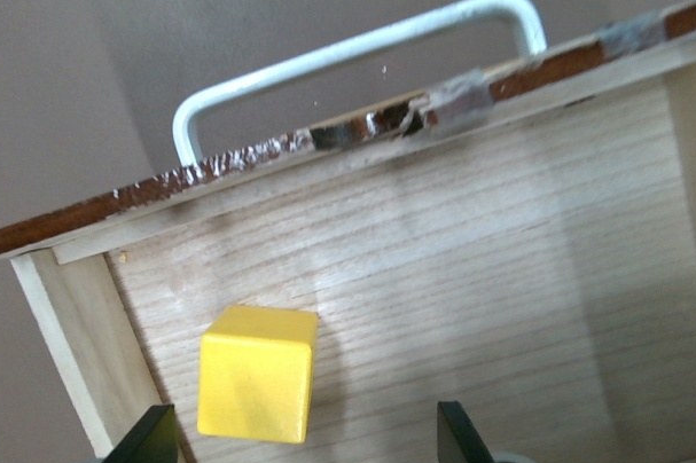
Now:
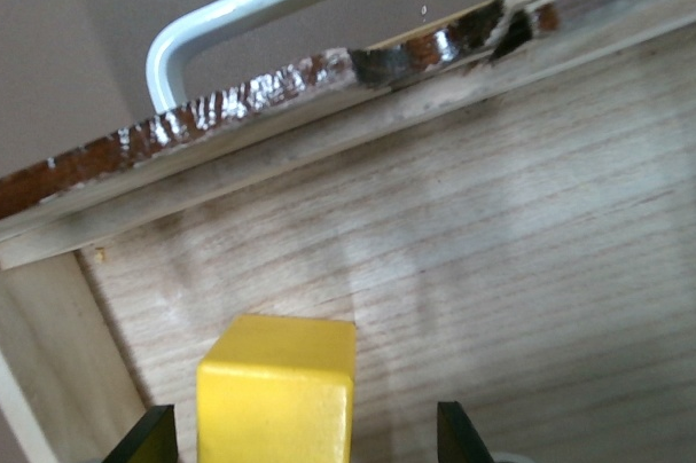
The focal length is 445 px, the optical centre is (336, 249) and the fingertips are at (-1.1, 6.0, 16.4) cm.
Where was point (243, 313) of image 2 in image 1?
[233, 304]
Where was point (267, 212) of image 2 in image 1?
[254, 228]
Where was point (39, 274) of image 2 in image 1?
[82, 269]
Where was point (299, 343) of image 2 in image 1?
[275, 324]
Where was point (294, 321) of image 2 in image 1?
[271, 310]
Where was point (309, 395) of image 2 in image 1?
[280, 358]
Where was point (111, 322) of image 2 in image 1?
[129, 309]
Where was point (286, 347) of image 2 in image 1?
[264, 327]
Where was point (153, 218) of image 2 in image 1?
[170, 230]
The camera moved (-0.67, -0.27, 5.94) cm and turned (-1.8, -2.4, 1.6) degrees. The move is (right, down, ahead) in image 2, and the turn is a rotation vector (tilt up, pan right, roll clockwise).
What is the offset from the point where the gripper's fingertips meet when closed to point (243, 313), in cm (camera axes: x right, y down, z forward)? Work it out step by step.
Match in image 1: (233, 304)
Lens distortion: small
Without the rotation = (233, 304) rotated by (1.8, 2.4, -1.6) degrees = (254, 292)
Shift in y = 292 - 313 = -21 px
Pixels from centre = 292 - 249 = 43 px
Depth = (focal length * move down - pixels from centre * move ahead) / shift = (445 * (-0.27) - 43 * 5.94) / (-21) = (-120.15 - 255.42) / (-21) = -375.57 / (-21) = 17.9 cm
Right of the camera = (x - centre x) * depth / focal length = (243 - 336) * 17.9 / 445 = -3.7 cm
Down from the camera = (y - centre y) * depth / focal length = (313 - 249) * 17.9 / 445 = 2.6 cm
From the fingertips = (right, down, depth) - fingertips = (-3.7, 2.6, 17.9) - (-1.1, 6.0, 16.4) = (-2.6, -3.4, 1.5) cm
Between the fingers? no
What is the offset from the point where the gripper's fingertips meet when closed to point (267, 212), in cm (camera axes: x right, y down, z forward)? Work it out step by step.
Match in image 1: (254, 228)
Lens distortion: small
Without the rotation = (254, 228) rotated by (1.8, 2.4, -1.6) degrees = (272, 216)
Shift in x = 272 - 267 = 5 px, too small to triangulate
Depth ≈ 17.3 cm
Right of the camera = (x - centre x) * depth / focal length = (267 - 336) * 17.3 / 445 = -2.7 cm
Down from the camera = (y - centre y) * depth / focal length = (212 - 249) * 17.3 / 445 = -1.4 cm
From the fingertips = (right, down, depth) - fingertips = (-2.7, -1.4, 17.3) - (-1.1, 6.0, 16.4) = (-1.6, -7.4, 0.9) cm
Between the fingers? no
